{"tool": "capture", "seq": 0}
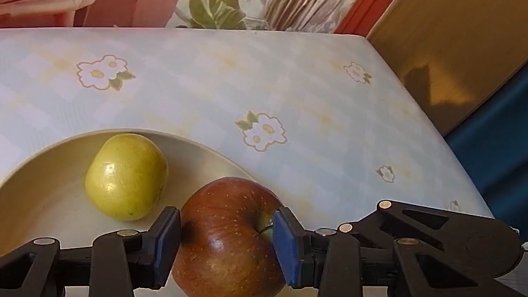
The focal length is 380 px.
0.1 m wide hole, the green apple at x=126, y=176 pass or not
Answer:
Yep
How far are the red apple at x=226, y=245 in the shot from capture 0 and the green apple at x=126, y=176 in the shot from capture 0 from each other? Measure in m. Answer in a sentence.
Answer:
In the real scene, the red apple at x=226, y=245 in the shot from capture 0 and the green apple at x=126, y=176 in the shot from capture 0 are separated by 0.073 m, point to point.
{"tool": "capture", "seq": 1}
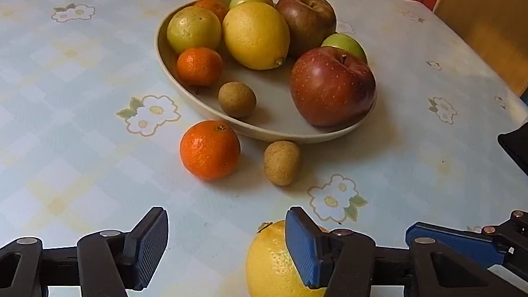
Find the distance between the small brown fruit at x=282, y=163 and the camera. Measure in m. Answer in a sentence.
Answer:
From the viewpoint of this photo, the small brown fruit at x=282, y=163 is 0.240 m away.
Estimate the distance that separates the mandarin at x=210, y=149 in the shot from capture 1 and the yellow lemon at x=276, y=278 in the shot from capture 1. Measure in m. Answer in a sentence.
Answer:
The yellow lemon at x=276, y=278 in the shot from capture 1 lies at a distance from the mandarin at x=210, y=149 in the shot from capture 1 of about 0.099 m.
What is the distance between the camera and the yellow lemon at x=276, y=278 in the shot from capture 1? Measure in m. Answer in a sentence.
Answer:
Looking through the camera, the yellow lemon at x=276, y=278 in the shot from capture 1 is about 0.146 m away.
